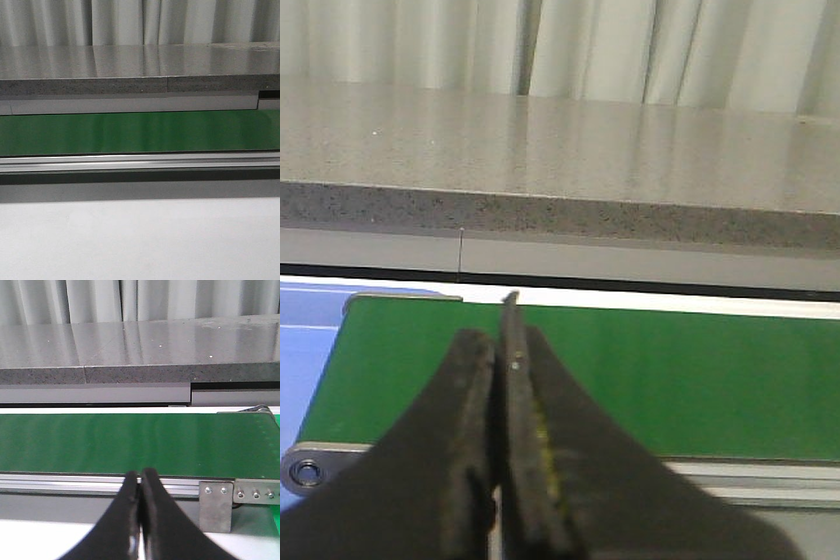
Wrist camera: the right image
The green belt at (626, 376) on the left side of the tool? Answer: no
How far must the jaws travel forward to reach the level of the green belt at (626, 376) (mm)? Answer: 217
